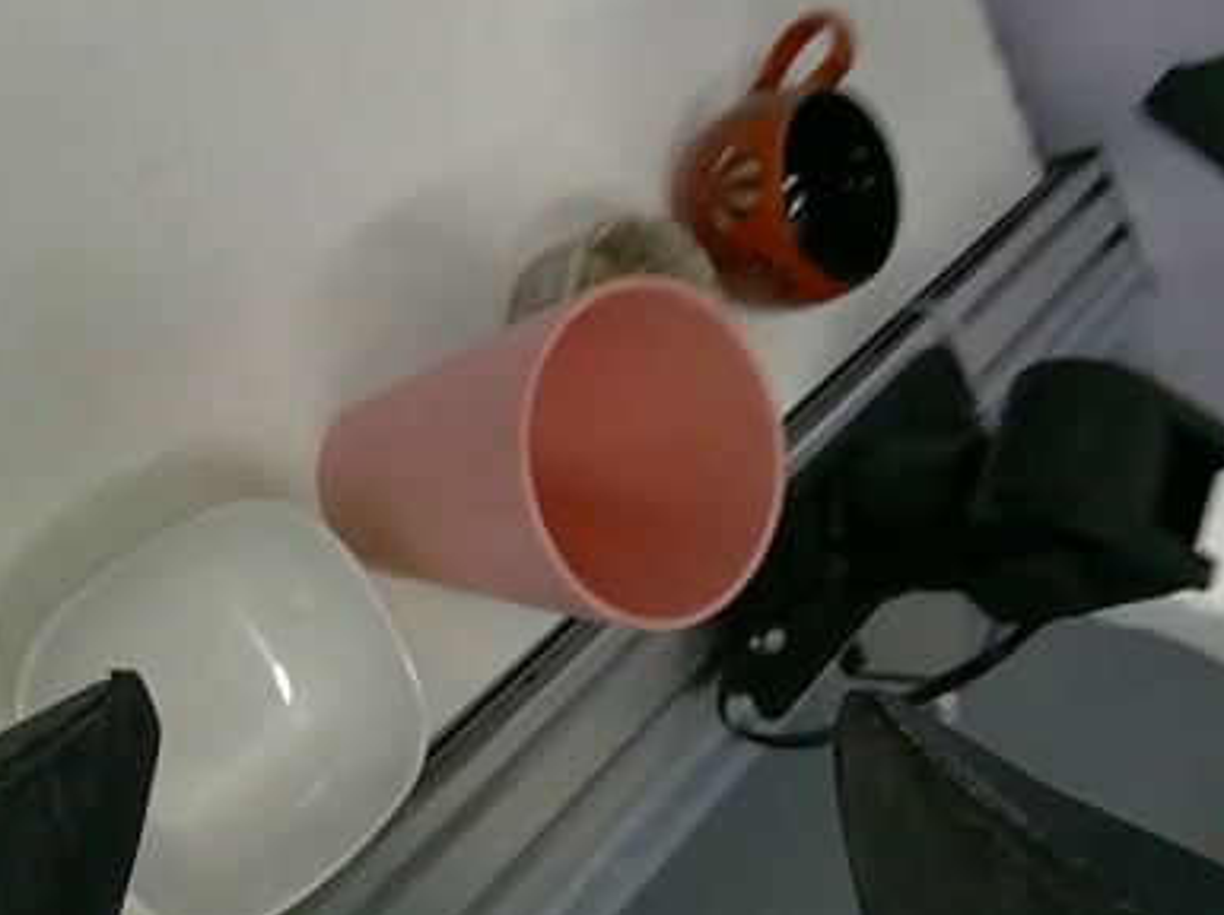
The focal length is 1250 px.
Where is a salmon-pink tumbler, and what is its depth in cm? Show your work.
Pixel: (583, 465)
Endpoints: (404, 574), (771, 391)
Size in pixels = √((771 - 404)² + (574 - 391)²) = 410 px
Actual size ≈ 11.5 cm
Depth = focal length · actual size / size in pixels = 1250 · 11.5 / 410 = 35.1 cm
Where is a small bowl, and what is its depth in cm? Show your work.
Pixel: (265, 646)
Endpoints: (135, 550), (332, 872)
Size in pixels = √((332 - 135)² + (872 - 550)²) = 377 px
Actual size ≈ 10.3 cm
Depth = focal length · actual size / size in pixels = 1250 · 10.3 / 377 = 34.2 cm
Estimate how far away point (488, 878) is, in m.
0.43
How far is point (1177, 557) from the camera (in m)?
0.41
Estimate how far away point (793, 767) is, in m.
0.52
